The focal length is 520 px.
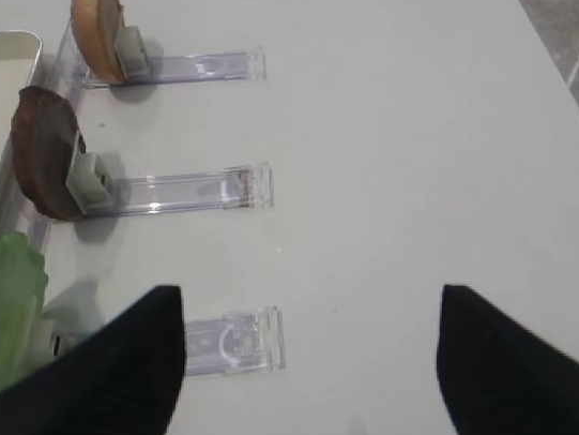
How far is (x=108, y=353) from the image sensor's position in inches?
3.47

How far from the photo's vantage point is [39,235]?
0.39 metres

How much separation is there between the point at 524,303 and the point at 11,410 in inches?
13.36

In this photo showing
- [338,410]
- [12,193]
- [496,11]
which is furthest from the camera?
[496,11]

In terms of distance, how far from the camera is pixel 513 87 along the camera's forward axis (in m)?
0.47

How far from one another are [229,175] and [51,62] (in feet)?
0.73

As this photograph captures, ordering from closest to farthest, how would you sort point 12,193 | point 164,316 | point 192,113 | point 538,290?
point 164,316, point 538,290, point 12,193, point 192,113

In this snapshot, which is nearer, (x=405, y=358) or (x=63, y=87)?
(x=405, y=358)

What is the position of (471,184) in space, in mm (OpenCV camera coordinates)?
(143, -26, 406)

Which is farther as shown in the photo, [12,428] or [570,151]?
[570,151]

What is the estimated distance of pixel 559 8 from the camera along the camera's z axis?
5.782ft

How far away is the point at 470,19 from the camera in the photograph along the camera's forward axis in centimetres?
52.8

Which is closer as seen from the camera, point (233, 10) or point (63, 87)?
point (63, 87)

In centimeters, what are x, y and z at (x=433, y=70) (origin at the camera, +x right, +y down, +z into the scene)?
(13.6, -13.8, 48.5)

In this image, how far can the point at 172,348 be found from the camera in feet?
0.37

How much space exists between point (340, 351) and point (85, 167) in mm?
215

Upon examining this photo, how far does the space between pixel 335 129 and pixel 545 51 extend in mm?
228

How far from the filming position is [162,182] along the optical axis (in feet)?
1.37

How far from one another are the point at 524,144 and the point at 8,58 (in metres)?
0.48

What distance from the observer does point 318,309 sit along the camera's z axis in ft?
1.15

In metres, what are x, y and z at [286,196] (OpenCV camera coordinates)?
(-0.002, -0.016, 0.406)

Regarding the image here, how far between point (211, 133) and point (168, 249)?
117mm

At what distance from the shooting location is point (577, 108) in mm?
450
